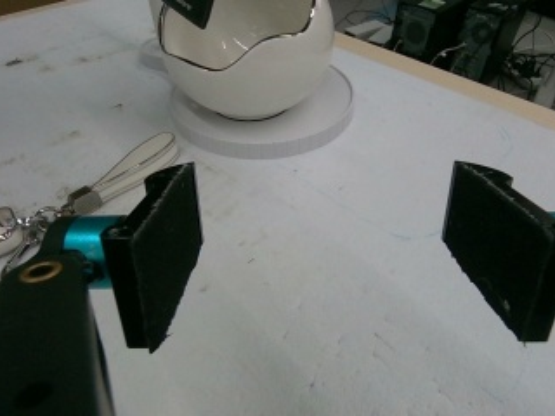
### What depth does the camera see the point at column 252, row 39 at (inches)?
13.5 inches.

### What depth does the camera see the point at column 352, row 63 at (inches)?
16.2 inches.

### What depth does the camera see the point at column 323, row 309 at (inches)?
8.2 inches.

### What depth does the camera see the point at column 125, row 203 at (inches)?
10.6 inches.

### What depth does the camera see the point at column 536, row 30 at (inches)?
72.4 inches.

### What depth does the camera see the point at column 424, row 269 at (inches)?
8.8 inches.

